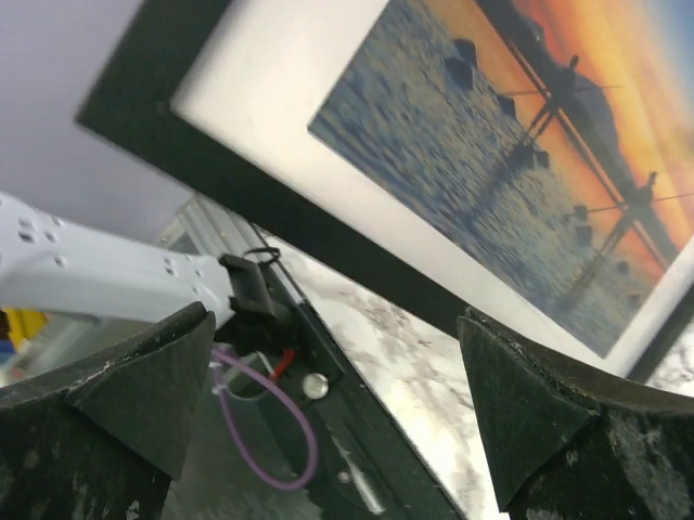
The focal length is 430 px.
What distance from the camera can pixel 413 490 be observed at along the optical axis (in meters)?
0.420

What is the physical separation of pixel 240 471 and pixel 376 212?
1.434 ft

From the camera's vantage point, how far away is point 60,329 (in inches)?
28.50

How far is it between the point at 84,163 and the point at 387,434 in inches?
20.12

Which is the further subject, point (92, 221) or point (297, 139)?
point (92, 221)

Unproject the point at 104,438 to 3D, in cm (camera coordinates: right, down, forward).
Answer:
(-5.3, 3.8, 9.0)

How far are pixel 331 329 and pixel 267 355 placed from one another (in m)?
0.087

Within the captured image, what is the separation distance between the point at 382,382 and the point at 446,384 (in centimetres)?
7.0

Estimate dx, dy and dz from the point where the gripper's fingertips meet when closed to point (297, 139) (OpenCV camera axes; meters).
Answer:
(-0.014, -0.067, 0.014)

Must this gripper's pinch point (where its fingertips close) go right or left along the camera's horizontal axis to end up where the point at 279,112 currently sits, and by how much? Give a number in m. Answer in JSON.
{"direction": "left", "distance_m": 0.021}

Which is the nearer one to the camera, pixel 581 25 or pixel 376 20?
pixel 376 20

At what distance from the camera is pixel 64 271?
0.909 feet

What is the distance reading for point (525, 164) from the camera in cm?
22.2

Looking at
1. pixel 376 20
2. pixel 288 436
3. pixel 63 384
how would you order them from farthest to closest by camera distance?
pixel 288 436 → pixel 376 20 → pixel 63 384

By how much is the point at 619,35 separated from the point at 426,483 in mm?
396

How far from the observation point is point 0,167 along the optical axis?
49.8cm

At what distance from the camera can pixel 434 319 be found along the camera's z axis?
0.226 meters

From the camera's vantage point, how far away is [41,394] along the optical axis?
76mm

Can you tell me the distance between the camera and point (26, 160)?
511 mm

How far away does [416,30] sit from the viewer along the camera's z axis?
17.1cm

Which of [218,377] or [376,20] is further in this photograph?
[218,377]

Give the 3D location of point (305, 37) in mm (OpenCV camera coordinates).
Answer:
(-16, -82, 153)

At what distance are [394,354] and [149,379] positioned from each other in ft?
1.254

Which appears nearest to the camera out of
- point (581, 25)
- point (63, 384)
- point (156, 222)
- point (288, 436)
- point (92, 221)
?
point (63, 384)

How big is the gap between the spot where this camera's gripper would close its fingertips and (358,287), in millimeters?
368

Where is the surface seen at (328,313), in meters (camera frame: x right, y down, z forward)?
(-0.028, 0.062, 0.523)

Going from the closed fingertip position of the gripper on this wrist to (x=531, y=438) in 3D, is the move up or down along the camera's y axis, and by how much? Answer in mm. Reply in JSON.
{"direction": "down", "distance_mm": 19}
